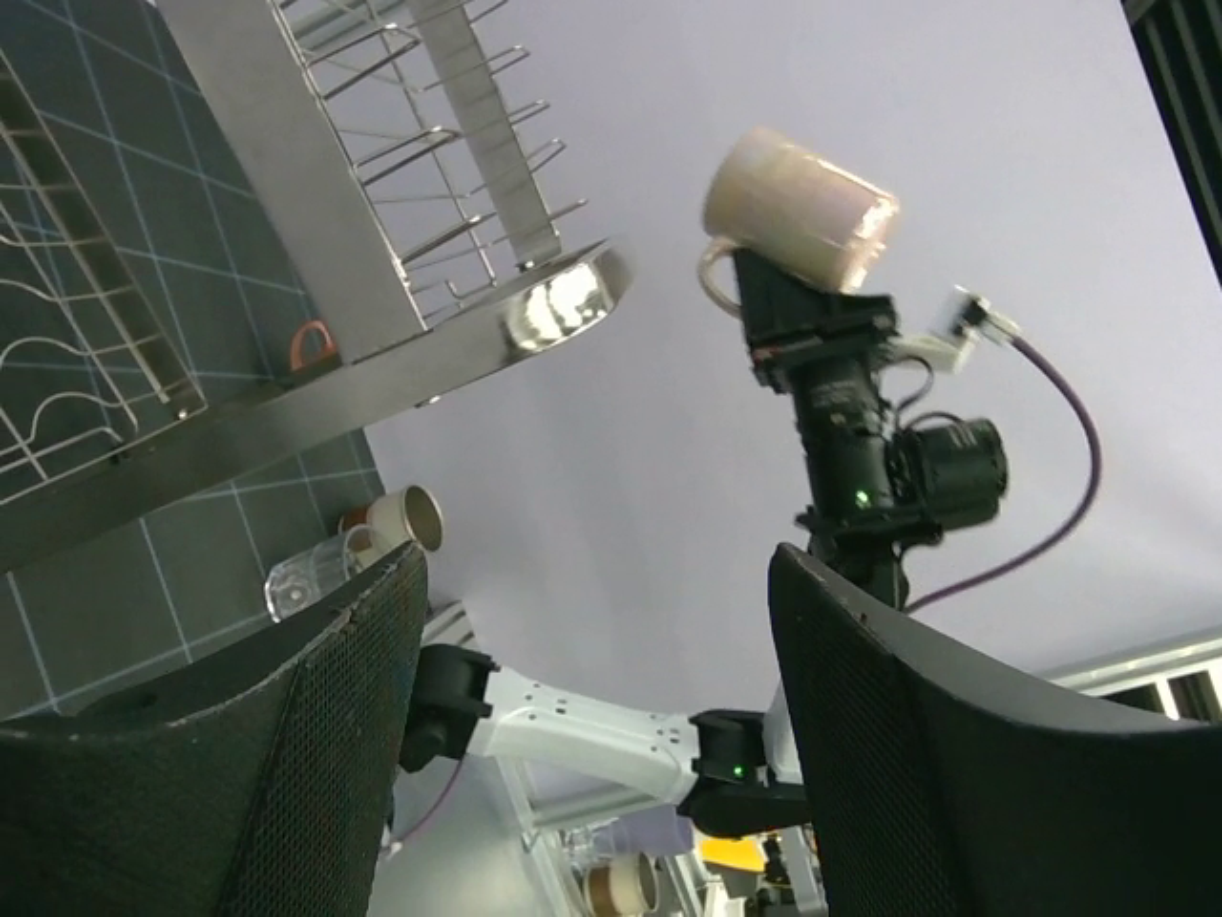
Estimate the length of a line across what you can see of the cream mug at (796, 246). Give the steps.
True span ≈ 12.1 cm
Edges: (706, 197), (860, 282)
Apparent span = √((860 − 706)² + (282 − 197)²) = 176 px
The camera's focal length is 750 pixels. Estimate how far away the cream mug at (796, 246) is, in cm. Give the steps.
Depth = focal length × true span ÷ apparent span = 750 × 12.1 ÷ 176 = 51.6 cm
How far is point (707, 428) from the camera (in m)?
0.879
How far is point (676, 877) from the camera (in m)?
1.329
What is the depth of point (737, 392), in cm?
86.8
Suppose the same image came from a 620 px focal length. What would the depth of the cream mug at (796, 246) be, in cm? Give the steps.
Depth = focal length × true span ÷ apparent span = 620 × 12.1 ÷ 176 = 42.6 cm
